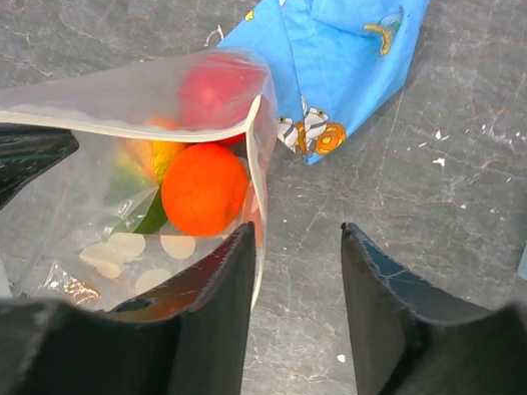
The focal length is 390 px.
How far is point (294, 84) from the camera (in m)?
0.38
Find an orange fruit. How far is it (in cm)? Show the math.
Position in the image: (205, 182)
Endpoints: (183, 231), (225, 147)
Apparent size = sqrt((225 - 183)^2 + (231 - 147)^2) = 94 px
Actual size: about 7.5 cm
Distance = focal length * actual size / apparent size = 390 * 7.5 / 94 = 31.1 cm
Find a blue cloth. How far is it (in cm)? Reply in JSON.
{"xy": [337, 24], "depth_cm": 35.9}
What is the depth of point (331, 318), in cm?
36.0
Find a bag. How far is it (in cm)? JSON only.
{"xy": [54, 233], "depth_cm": 38.9}
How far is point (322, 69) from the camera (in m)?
0.37
